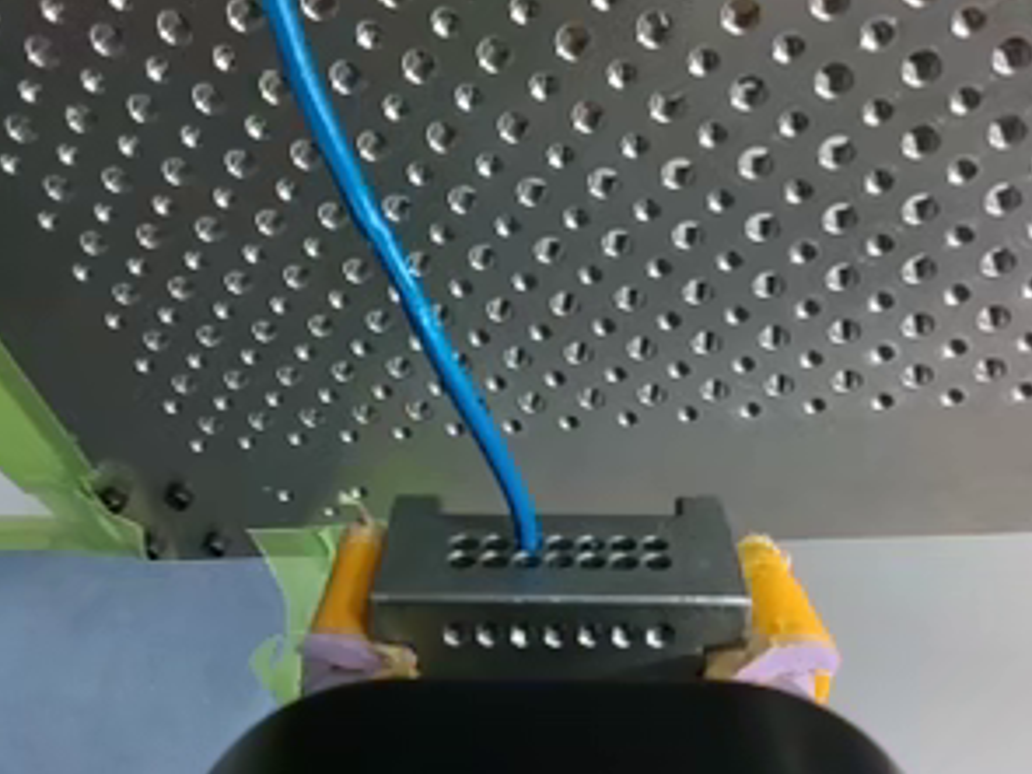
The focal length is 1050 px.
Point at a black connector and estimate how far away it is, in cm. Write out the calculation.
Pixel: (554, 576)
Endpoints: (372, 585), (747, 589)
Size in the image = √((747 − 372)² + (589 − 585)²) = 375 px
Physical size ≈ 4.1 cm
Distance from the camera = focal length × physical size / size in the image = 1050 × 4.1 / 375 = 11.5 cm
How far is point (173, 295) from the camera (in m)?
0.336
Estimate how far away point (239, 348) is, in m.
0.349
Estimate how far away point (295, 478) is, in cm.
39.4
